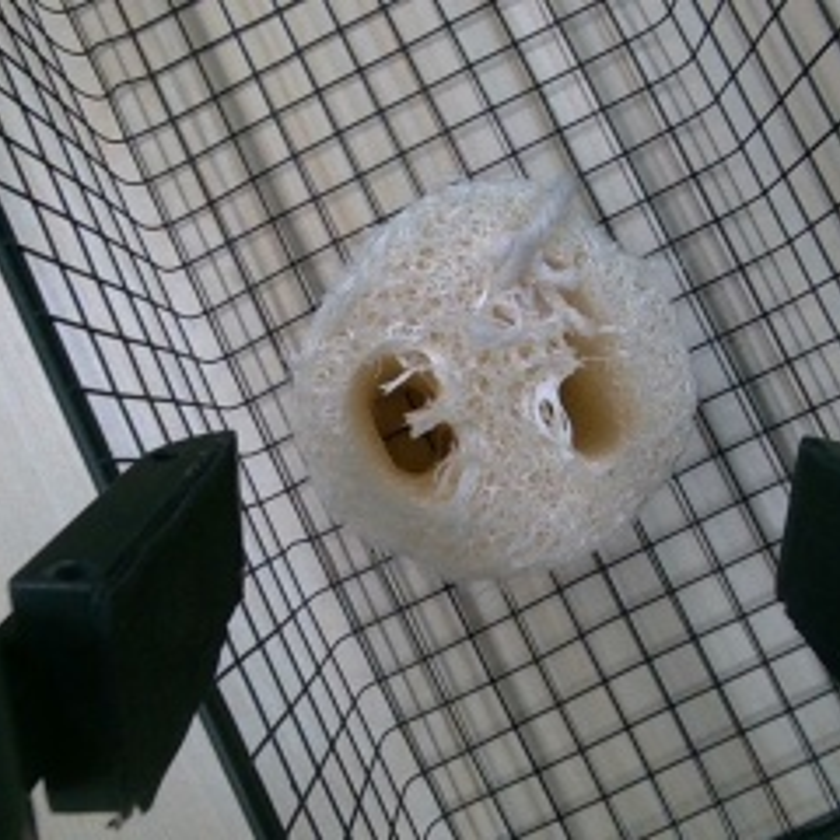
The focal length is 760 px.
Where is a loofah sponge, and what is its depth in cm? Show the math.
Location: (495, 390)
Edge pixels: (357, 529), (620, 254)
Size in pixels = √((620 − 357)² + (529 − 254)²) = 381 px
Actual size ≈ 5.8 cm
Distance from the camera = focal length × actual size / size in pixels = 760 × 5.8 / 381 = 11.6 cm
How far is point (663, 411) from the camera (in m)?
0.11
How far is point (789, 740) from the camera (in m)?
0.19
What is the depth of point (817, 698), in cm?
19.1
